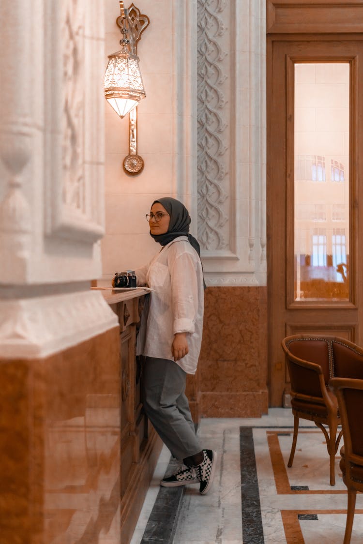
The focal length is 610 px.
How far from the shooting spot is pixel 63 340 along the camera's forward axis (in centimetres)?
79

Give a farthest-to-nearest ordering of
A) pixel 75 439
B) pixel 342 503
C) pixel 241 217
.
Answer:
1. pixel 241 217
2. pixel 342 503
3. pixel 75 439

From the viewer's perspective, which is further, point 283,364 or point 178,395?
point 283,364

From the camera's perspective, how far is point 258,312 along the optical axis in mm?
5281

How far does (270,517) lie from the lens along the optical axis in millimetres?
3182

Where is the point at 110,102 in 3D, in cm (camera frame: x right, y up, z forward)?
(-48, 114, 410)

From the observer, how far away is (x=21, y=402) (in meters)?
0.70

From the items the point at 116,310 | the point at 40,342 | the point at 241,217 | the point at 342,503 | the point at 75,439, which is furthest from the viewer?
the point at 241,217

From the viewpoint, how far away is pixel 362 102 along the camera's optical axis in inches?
223

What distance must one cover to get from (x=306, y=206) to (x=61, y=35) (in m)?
5.09

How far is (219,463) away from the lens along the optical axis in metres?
4.12

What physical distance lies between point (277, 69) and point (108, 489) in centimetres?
522

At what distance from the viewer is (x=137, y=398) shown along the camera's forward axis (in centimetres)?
349

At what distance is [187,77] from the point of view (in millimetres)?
4746

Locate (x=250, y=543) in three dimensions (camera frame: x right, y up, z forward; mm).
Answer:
(329, -1288, 2881)

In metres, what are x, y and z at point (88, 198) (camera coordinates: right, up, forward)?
(-0.15, 0.12, 1.00)

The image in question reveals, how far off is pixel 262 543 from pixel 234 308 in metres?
2.61

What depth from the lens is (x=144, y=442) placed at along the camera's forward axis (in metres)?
3.61

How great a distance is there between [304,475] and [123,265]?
6.36ft

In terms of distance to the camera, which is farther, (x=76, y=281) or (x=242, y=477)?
(x=242, y=477)

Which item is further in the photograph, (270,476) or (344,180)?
(344,180)

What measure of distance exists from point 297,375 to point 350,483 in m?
1.28

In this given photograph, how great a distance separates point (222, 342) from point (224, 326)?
5.7 inches
